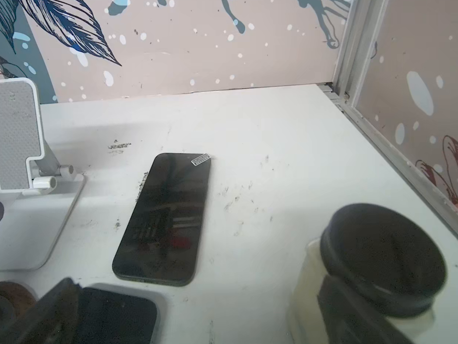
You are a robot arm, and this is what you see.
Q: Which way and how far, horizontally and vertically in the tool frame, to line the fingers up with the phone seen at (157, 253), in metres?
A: left: 0.039, then down: 0.085
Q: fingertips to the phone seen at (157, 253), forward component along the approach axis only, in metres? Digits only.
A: 0.092
